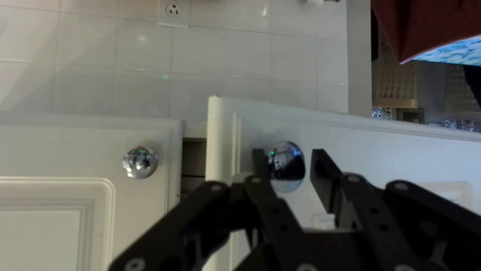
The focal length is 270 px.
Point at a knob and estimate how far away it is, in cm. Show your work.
Position in the image: (141, 160)
Edges: (125, 170), (156, 154)
Size in pixels = √((156 - 125)² + (170 - 154)²) = 35 px
Actual size ≈ 3.1 cm
Distance from the camera = focal length × actual size / size in pixels = 270 × 3.1 / 35 = 23.9 cm
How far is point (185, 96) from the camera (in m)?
0.544
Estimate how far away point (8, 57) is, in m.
0.480
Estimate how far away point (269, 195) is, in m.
0.112
